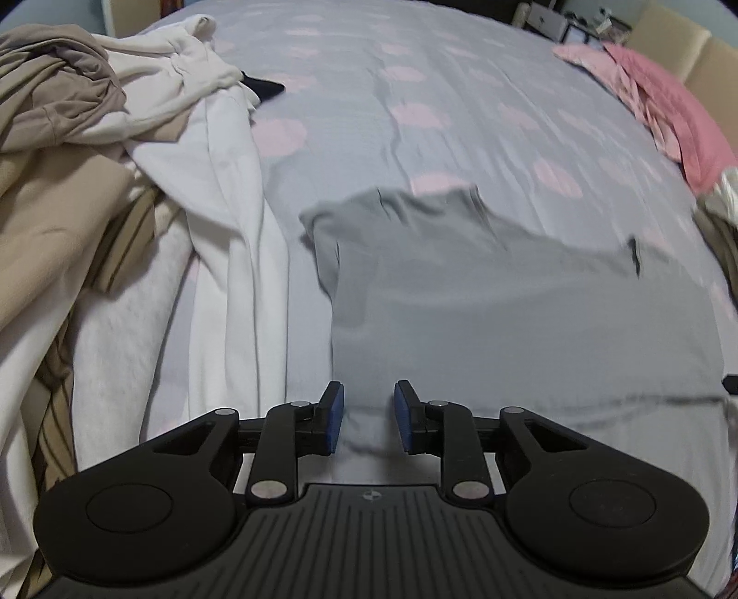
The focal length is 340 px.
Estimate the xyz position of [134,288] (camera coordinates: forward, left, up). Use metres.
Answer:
(0.172, 0.142, 0.014)

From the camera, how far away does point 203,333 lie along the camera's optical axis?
0.19 meters

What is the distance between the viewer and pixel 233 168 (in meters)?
0.23

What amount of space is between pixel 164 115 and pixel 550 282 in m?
0.33

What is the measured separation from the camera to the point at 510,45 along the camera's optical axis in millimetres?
729

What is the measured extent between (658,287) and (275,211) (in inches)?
15.66

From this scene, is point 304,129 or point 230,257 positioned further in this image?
point 304,129

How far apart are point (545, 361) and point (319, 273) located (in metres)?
0.16

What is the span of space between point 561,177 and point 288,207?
323mm

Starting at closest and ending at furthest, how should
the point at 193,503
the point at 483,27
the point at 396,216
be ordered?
the point at 193,503 → the point at 396,216 → the point at 483,27

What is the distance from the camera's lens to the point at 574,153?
404 mm

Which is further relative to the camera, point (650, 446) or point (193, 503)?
point (650, 446)

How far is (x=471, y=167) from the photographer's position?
0.32 metres

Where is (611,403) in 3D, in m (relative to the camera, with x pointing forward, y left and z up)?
(0.204, -0.177, -0.068)

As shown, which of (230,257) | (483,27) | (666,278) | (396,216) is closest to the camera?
(230,257)

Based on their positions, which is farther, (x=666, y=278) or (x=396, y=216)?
(x=666, y=278)

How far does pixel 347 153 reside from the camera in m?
0.30

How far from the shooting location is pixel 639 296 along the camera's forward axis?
0.902 feet

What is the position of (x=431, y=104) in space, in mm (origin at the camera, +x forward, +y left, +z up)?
(387, -77, 269)

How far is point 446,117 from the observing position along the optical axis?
374 millimetres

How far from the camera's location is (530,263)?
0.26 metres

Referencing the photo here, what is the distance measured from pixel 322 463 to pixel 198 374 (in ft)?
0.28

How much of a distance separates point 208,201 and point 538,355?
241 mm
